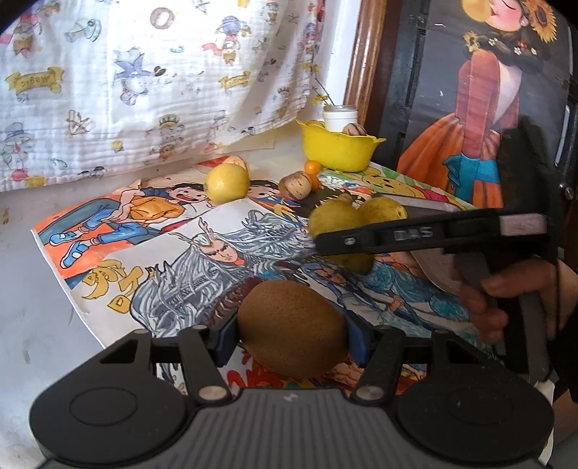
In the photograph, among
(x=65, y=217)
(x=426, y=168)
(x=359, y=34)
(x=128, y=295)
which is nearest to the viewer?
(x=128, y=295)

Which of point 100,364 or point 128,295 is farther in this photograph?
point 128,295

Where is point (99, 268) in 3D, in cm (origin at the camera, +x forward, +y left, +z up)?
(17.0, 15.0, -1.4)

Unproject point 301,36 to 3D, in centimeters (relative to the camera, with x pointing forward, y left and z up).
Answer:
(45.8, -2.3, 48.0)

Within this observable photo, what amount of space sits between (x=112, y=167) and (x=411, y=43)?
979mm

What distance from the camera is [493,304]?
154 millimetres

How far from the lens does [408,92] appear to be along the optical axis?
2.462ft

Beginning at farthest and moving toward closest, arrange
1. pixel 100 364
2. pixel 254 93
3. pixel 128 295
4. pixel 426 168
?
pixel 426 168
pixel 254 93
pixel 128 295
pixel 100 364

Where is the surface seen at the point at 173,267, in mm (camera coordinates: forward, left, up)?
(206, 97, -14)

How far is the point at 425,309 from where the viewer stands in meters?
0.223

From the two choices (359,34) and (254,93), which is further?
(359,34)

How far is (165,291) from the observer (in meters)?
0.175

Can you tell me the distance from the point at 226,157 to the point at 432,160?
71.9 centimetres

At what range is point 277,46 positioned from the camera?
0.437m

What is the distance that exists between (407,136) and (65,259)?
985 millimetres

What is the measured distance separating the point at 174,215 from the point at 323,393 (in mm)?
288

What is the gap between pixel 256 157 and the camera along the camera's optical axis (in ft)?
1.861

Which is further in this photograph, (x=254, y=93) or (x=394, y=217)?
(x=254, y=93)

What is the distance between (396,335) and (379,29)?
0.817 meters

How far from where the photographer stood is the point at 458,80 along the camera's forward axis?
0.640m

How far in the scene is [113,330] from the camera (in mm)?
128

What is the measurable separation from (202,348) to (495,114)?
3.397 feet

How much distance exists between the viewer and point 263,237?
0.281 meters
